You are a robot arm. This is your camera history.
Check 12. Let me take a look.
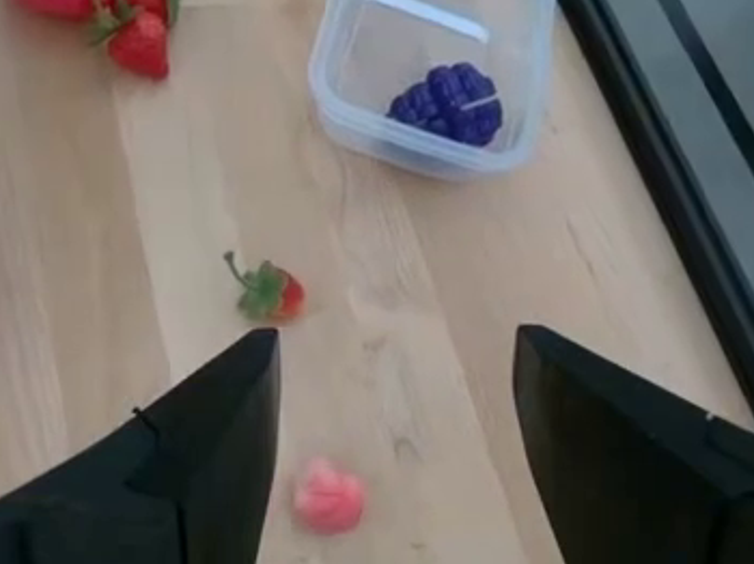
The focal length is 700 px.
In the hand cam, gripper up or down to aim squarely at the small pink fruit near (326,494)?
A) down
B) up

A

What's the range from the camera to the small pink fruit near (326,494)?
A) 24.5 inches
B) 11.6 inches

B

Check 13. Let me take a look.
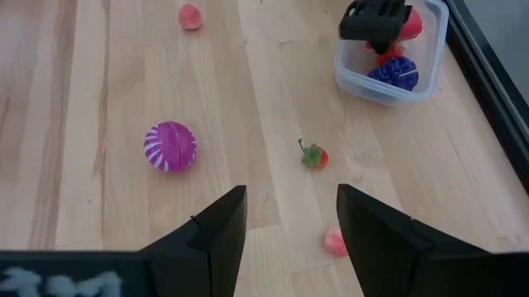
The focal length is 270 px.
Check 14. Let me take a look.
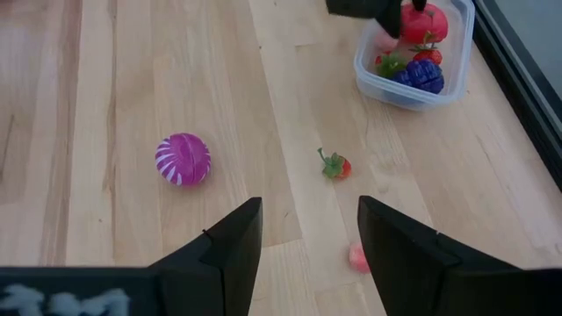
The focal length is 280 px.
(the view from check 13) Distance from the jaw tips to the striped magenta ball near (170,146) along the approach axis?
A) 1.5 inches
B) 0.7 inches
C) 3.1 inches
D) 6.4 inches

D

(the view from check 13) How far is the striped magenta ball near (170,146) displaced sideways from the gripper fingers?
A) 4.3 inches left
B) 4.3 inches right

A

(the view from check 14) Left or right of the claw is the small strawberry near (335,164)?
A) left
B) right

B

